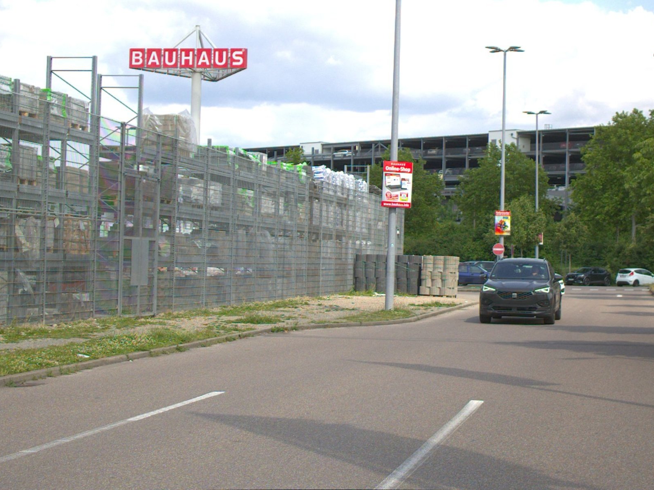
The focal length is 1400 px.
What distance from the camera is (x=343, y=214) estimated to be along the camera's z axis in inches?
2013

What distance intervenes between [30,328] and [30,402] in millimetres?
9396

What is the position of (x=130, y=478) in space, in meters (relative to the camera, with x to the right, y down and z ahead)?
(-1.33, 1.58, 9.49)

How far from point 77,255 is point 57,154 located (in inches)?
83.0

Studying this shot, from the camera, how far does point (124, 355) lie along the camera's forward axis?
20574 millimetres

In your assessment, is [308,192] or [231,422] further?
[308,192]

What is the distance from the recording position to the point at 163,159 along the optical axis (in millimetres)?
34955

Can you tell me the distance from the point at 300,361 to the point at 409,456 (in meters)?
10.3

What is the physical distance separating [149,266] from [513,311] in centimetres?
958

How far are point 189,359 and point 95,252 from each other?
27.5 ft

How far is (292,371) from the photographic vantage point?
62.0ft

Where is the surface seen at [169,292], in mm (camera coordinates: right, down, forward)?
(-3597, 1074, 31869)

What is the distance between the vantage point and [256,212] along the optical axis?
128 ft

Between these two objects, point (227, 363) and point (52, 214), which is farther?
point (52, 214)

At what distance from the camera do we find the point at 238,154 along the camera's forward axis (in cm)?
3708

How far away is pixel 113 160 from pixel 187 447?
58.3 ft

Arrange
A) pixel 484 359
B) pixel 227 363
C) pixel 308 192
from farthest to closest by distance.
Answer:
pixel 308 192 → pixel 484 359 → pixel 227 363

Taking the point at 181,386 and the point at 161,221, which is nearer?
the point at 181,386

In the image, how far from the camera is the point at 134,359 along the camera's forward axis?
20.6m

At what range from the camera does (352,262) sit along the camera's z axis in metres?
52.5

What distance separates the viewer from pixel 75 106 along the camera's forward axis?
2793 centimetres

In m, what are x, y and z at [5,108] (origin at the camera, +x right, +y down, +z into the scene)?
(-5.69, -2.41, 24.75)

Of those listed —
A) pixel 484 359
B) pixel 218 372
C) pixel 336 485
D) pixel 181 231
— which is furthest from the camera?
pixel 181 231
